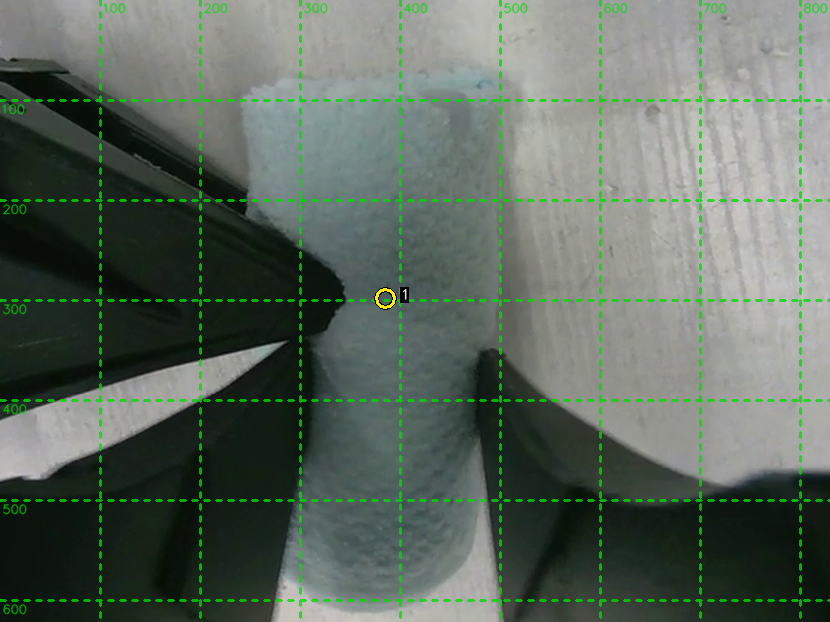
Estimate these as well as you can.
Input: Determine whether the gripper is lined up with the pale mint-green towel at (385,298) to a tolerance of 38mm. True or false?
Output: true
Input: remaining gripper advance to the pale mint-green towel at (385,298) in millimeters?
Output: 5mm
